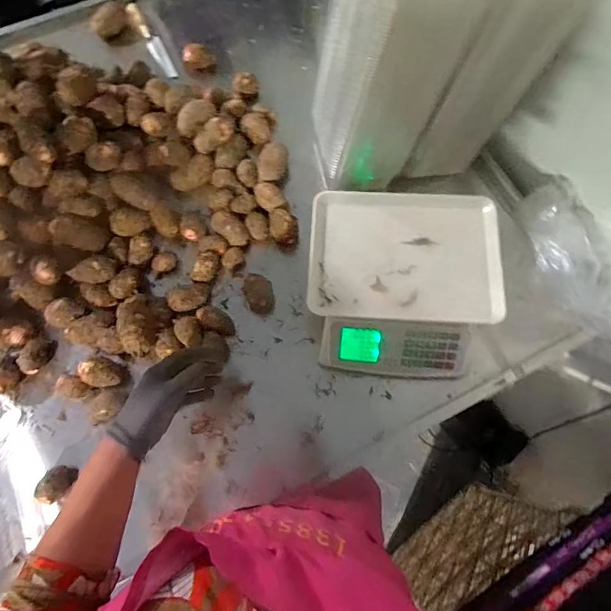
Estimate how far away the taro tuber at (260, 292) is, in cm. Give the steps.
Opposite edges: (259, 274), (259, 316)
Actual size across the line of sight ≈ 6.9 cm
Size in pixels = 316 - 274 = 42 px
Focal length ≈ 400 px
Depth = focal length · actual size / size in pixels = 400 · 6.9 / 42 = 65.7 cm
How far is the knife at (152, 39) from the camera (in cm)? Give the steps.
Opposite edges: (130, 0), (173, 79)
Actual size across the line of sight ≈ 19.4 cm
Size in pixels = √((173 - 130)² + (79 - 0)²) = 90 px
Depth = focal length · actual size / size in pixels = 400 · 19.4 / 90 = 86.2 cm
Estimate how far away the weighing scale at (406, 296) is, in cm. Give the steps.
Opposite edges: (306, 291), (505, 291)
Actual size across the line of sight ≈ 31.7 cm
Size in pixels = 505 - 306 = 199 px
Depth = focal length · actual size / size in pixels = 400 · 31.7 / 199 = 63.7 cm
